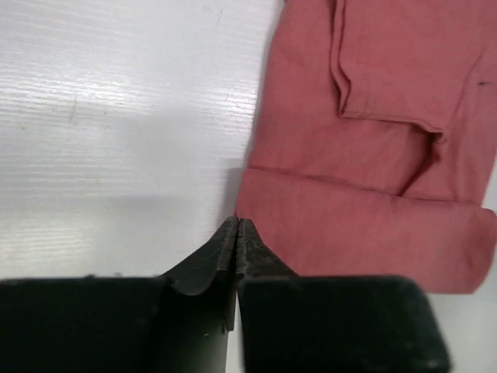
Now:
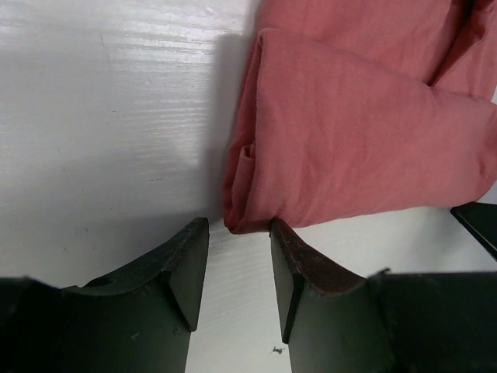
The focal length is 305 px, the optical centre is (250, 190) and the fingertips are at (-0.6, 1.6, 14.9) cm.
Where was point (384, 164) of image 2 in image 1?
[340, 253]
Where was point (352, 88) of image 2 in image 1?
[311, 201]
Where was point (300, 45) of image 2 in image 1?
[267, 177]
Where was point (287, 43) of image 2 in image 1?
[257, 177]
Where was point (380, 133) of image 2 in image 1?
[337, 231]
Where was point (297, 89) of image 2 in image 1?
[265, 203]
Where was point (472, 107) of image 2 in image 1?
[439, 210]
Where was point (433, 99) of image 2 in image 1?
[389, 206]
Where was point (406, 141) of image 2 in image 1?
[361, 237]
